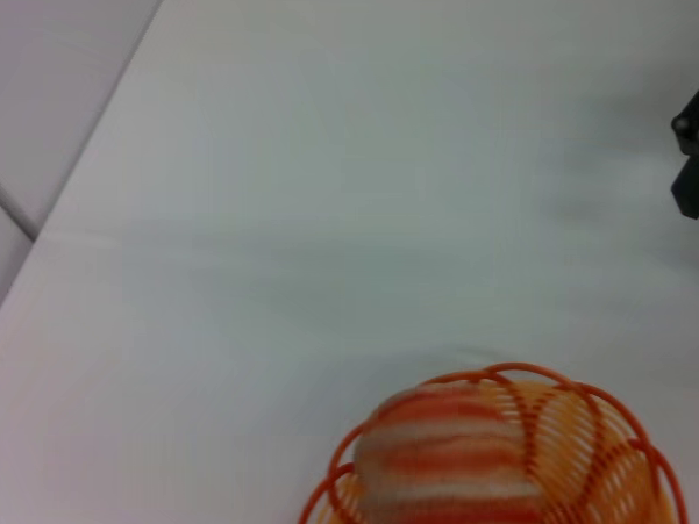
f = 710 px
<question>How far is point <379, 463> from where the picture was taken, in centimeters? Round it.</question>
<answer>24 cm</answer>
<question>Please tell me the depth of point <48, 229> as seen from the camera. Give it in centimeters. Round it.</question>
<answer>42 cm</answer>
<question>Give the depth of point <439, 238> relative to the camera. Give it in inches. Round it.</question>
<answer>15 in</answer>
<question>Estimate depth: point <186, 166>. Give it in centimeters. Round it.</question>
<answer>43 cm</answer>
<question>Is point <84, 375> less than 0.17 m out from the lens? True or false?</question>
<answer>false</answer>
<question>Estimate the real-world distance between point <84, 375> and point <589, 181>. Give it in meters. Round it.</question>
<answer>0.28 m</answer>
